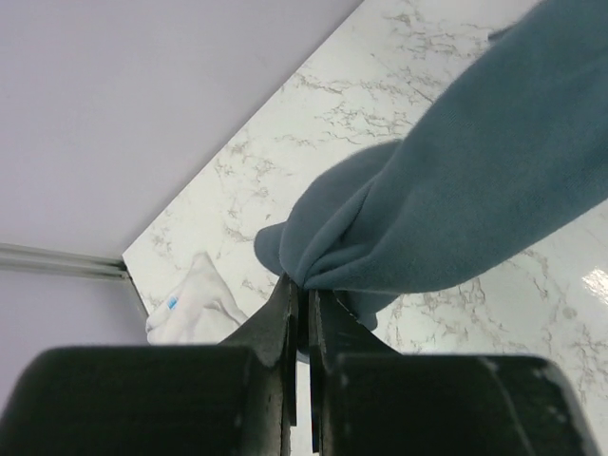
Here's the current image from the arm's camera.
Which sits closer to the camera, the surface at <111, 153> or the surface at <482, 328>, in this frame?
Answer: It looks like the surface at <482, 328> is nearer.
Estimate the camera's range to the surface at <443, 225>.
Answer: 0.118 metres from the camera.
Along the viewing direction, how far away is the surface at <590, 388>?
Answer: Looks like 0.391 metres.
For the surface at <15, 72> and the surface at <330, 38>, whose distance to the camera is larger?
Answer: It's the surface at <330, 38>.
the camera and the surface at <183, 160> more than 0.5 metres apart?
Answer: Yes
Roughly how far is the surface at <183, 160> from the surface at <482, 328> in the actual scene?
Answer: Around 0.533 metres, point to point.
